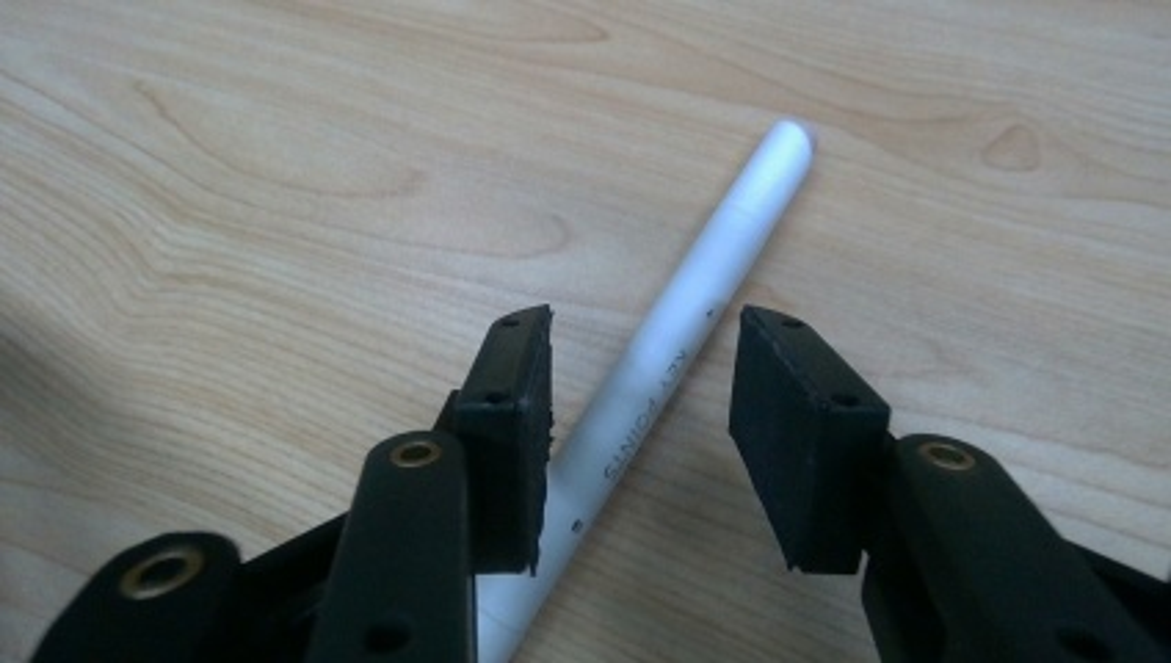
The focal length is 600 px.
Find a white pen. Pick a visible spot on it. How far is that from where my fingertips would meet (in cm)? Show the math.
Where the fingertips would meet: pixel (632, 365), depth ≈ 11.2 cm
White pen: pixel (733, 230), depth ≈ 12.8 cm
Forward = object depth - fingertip depth = 12.8 - 11.2 = 1.6 cm
Right of the fingertips ≈ 2.3 cm
Down from the fingertips ≈ -2.8 cm
Straight-line distance = √(forward² + right² + down²) = √(1.6² + 2.3² + (-2.8)²) = 4.0 cm
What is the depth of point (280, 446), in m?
0.125
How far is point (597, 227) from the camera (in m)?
0.140
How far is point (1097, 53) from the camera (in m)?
0.148
